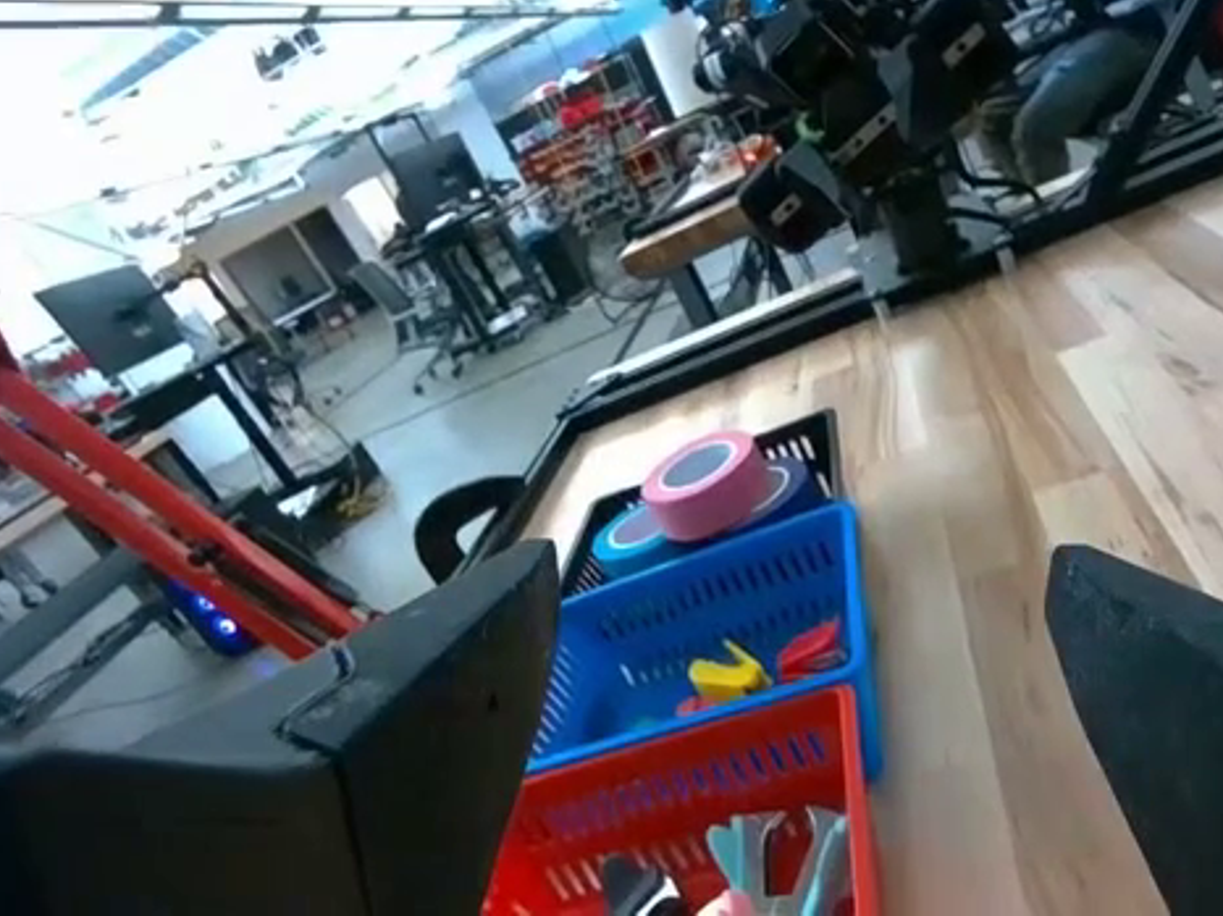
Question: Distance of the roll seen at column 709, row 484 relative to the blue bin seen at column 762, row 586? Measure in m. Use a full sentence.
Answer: The roll seen at column 709, row 484 lies at a distance from the blue bin seen at column 762, row 586 of about 0.054 m.

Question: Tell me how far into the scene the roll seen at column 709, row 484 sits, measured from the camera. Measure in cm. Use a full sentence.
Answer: In camera coordinates, the roll seen at column 709, row 484 has a depth of 40.3 cm.

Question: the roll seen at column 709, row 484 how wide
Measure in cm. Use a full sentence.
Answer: A gripper closing on the roll seen at column 709, row 484 needs an opening of about 6.0 cm.

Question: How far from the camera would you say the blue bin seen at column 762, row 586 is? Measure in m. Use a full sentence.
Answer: Along the camera's viewing axis, the blue bin seen at column 762, row 586 is 0.392 m out.

